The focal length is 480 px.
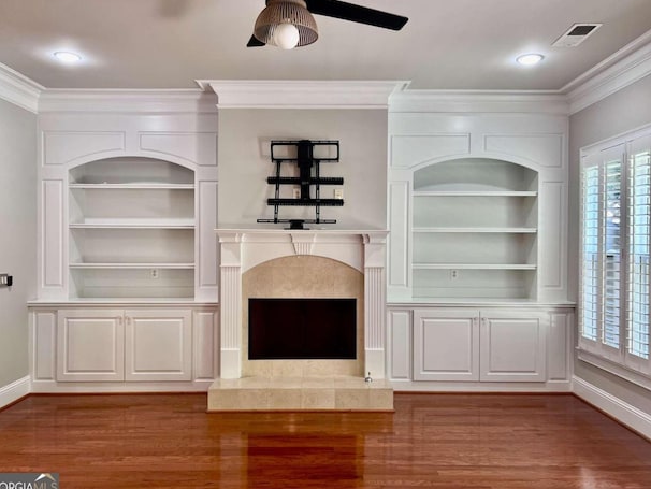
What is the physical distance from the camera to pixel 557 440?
3525mm

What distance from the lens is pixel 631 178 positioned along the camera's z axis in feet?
11.9

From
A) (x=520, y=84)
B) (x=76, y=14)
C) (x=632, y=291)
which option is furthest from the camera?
(x=520, y=84)

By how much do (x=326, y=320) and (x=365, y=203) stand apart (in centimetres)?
115

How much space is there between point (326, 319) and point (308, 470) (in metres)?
1.63

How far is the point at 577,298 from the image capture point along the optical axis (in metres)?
4.48

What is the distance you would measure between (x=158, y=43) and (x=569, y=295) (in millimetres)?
4182

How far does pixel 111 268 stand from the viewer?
479 centimetres

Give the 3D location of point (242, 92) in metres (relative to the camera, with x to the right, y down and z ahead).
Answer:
(-0.76, -1.38, 4.35)

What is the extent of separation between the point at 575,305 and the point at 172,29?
413 centimetres

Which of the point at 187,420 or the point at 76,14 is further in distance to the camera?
the point at 187,420

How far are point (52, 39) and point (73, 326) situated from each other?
2552 millimetres

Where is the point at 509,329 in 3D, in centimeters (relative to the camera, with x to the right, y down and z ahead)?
(175, 80, 456)

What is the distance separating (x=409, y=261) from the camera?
183 inches

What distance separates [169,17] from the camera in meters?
3.02

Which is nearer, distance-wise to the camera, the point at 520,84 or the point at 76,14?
the point at 76,14

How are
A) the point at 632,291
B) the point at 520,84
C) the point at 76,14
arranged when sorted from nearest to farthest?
the point at 76,14, the point at 632,291, the point at 520,84

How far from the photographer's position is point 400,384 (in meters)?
4.61

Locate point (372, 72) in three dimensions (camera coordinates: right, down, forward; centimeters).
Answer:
(39, -144, 401)

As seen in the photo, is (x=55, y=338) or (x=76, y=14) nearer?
(x=76, y=14)

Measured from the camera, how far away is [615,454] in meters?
3.29

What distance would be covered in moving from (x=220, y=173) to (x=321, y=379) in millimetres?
2089

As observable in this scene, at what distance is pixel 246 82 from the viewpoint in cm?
425
